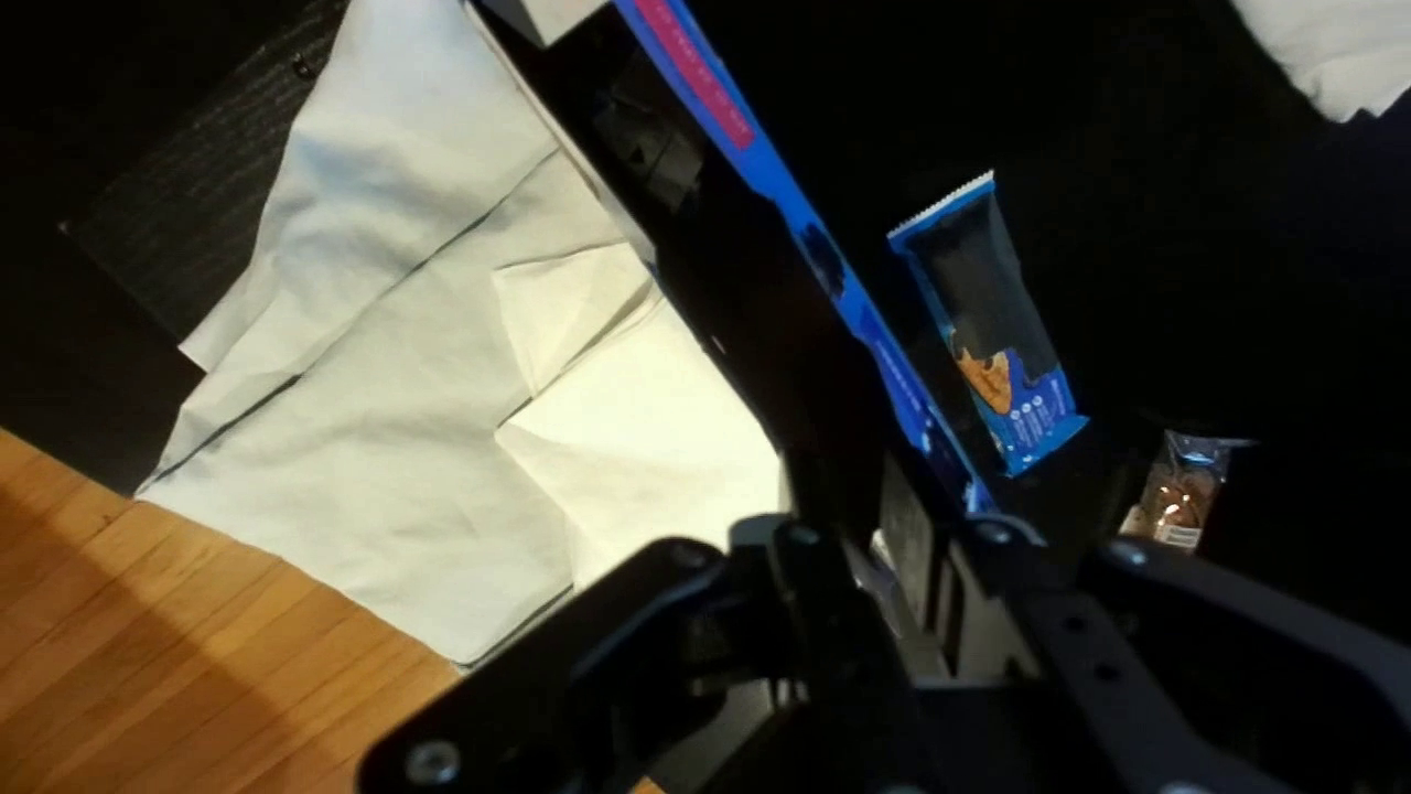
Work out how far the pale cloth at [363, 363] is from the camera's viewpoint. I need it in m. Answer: The distance from the camera to the pale cloth at [363, 363] is 0.327 metres.
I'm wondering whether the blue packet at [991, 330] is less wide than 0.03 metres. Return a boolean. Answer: false
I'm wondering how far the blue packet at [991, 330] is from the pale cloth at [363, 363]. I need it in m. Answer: The distance separating the pale cloth at [363, 363] and the blue packet at [991, 330] is roughly 0.270 metres.
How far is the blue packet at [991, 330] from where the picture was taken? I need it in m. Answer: The range from the camera to the blue packet at [991, 330] is 0.365 metres.
